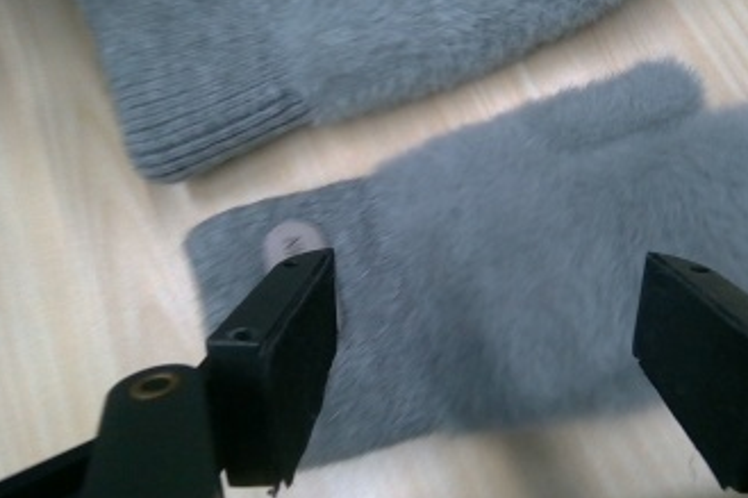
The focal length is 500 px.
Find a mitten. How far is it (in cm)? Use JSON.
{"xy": [496, 230], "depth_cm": 14.8}
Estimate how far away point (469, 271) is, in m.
0.14
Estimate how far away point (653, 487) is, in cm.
15.1
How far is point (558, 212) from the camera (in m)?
0.15
